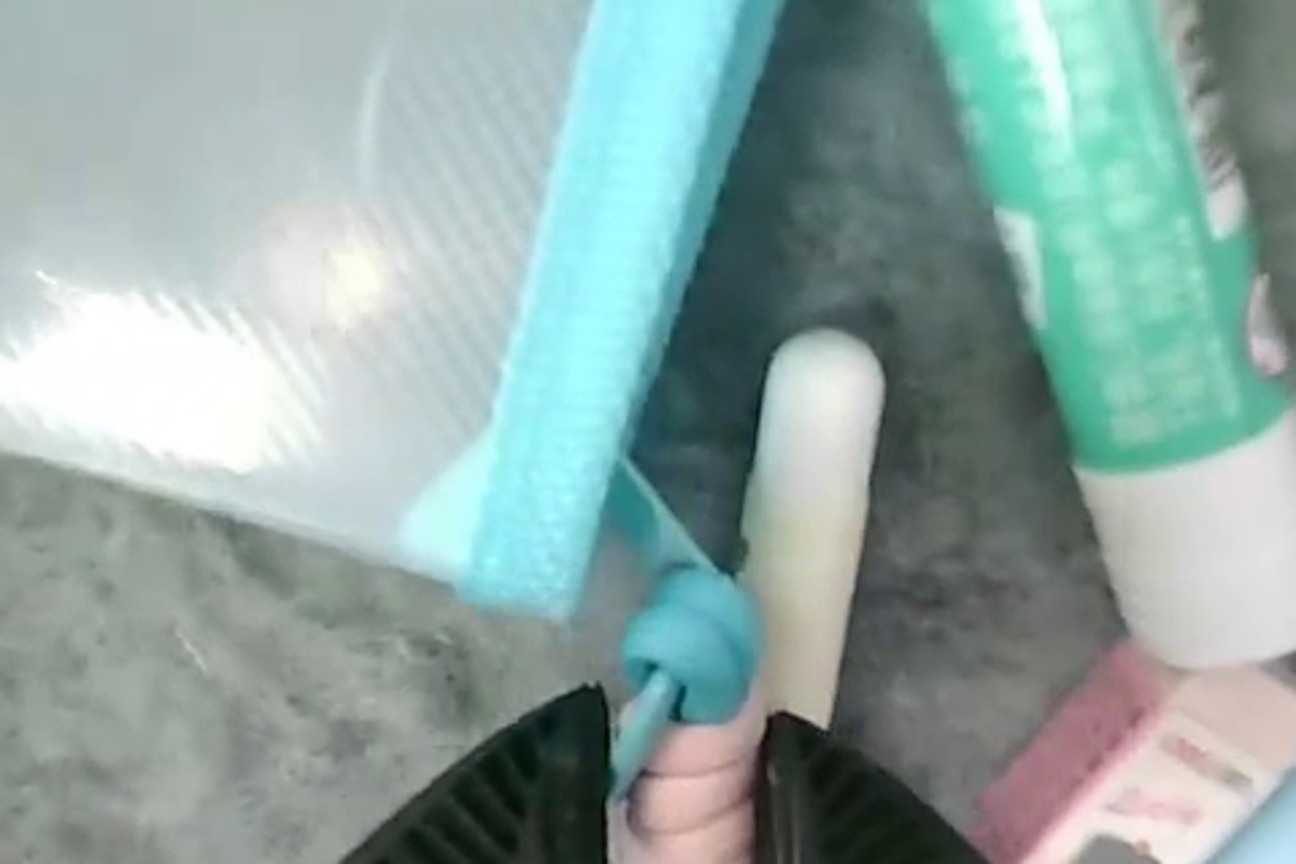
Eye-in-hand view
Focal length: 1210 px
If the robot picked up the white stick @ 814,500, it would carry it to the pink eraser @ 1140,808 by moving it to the right in the frame.
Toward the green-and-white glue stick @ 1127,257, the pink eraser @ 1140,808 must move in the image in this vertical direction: up.
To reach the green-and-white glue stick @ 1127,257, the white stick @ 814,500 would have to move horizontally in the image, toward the right.
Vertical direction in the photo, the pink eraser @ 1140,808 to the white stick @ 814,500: up.
